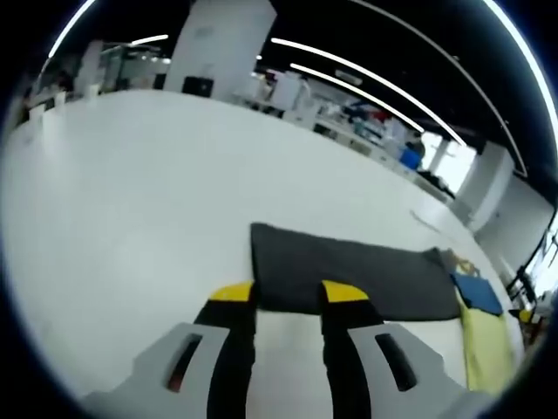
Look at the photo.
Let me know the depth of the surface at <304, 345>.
Approximately 9.7 centimetres.
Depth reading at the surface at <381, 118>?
Approximately 502.4 centimetres.
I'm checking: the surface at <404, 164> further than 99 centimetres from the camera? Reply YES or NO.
YES
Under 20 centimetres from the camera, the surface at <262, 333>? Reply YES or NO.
YES
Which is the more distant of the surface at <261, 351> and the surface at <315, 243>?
Probably the surface at <315, 243>.
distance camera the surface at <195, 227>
Somewhere near 15.0 centimetres.
